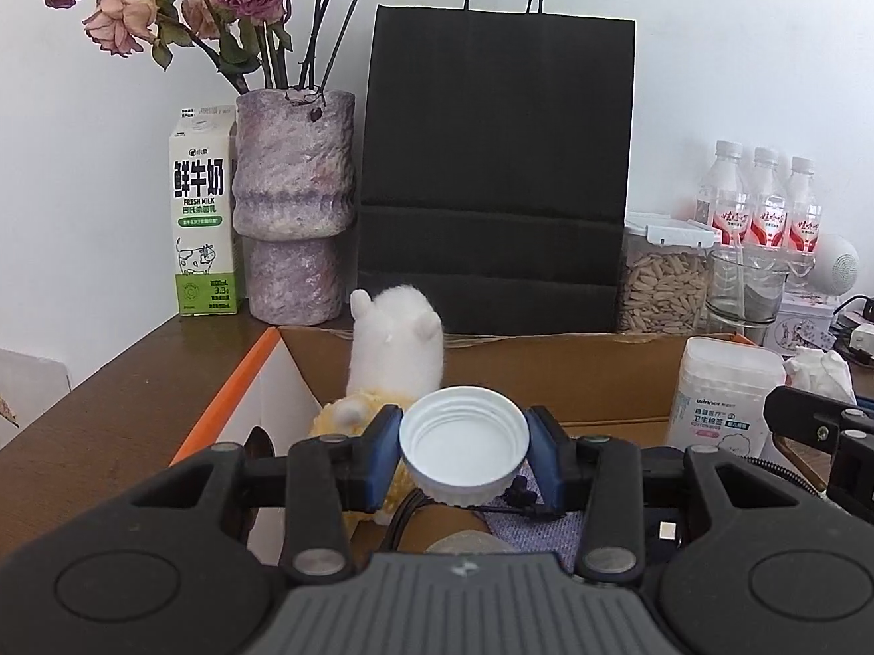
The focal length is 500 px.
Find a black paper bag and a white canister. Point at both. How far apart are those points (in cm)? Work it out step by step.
Black paper bag: at (497, 130), depth ≈ 44.0 cm
White canister: at (726, 382), depth ≈ 25.1 cm
Gap across the image ≈ 23.3 cm
Depth gap = 44.0 - 25.1 = 18.9 cm
Total distance = sqrt(gap across the image^2 + depth gap^2) = sqrt(23.3^2 + 18.9^2) = 30.0 cm
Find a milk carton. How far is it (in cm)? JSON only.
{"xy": [202, 160], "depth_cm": 45.8}
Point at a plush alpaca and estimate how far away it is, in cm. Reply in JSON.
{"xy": [397, 337], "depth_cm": 24.8}
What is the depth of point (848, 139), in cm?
52.7
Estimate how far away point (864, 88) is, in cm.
50.3
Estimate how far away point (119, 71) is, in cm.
50.8
